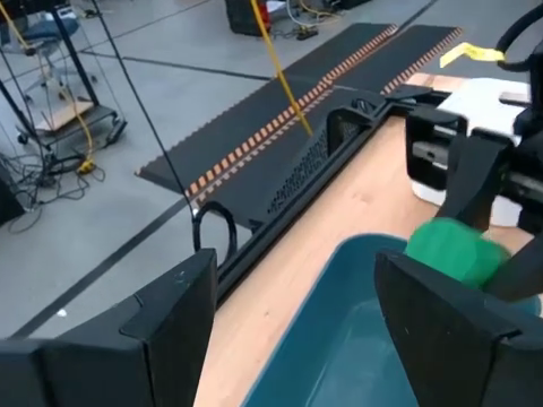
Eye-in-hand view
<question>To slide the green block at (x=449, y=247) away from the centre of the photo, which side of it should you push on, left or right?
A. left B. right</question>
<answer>A</answer>
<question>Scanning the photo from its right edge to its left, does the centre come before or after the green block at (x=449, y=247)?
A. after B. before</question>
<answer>A</answer>
